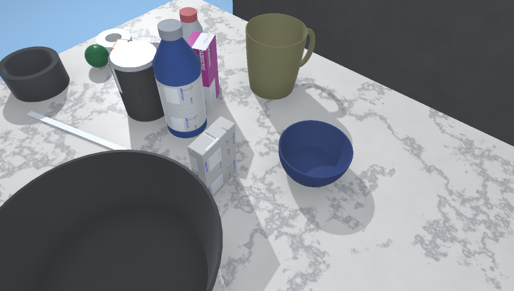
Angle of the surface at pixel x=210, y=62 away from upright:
0 degrees
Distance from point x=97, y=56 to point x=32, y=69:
124mm
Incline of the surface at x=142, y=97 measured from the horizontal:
90 degrees
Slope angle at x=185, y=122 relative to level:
90 degrees
